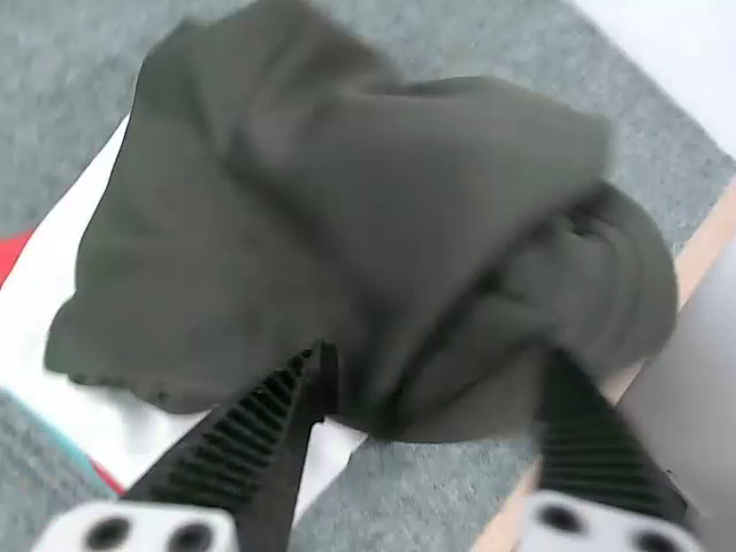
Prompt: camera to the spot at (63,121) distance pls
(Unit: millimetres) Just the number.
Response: 263

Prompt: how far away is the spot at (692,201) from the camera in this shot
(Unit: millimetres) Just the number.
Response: 305

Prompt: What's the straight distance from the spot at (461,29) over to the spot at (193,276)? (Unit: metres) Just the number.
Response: 0.212

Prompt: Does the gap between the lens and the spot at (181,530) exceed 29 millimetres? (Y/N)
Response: Y.

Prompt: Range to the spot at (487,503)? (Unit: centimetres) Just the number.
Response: 24.8

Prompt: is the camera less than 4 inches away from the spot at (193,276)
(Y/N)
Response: N.

